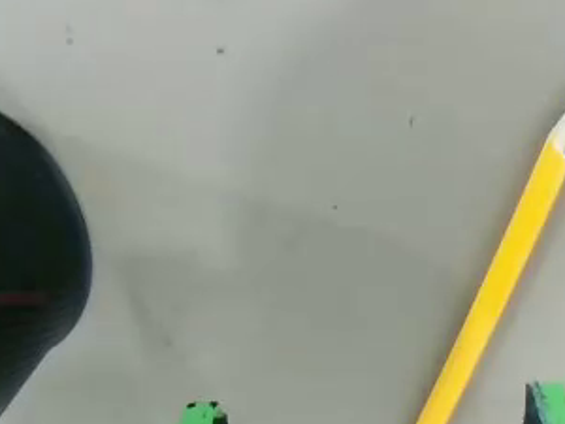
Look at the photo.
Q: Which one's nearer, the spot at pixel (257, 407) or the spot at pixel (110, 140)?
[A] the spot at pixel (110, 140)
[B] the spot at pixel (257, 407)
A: A
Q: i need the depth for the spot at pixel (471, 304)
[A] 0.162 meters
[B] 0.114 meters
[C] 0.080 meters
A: A
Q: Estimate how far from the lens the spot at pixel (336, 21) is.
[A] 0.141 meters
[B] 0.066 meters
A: A
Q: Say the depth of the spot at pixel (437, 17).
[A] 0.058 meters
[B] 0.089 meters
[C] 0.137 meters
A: C
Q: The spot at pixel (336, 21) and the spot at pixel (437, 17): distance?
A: 0.021 meters
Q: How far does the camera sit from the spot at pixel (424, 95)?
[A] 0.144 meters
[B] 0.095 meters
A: A
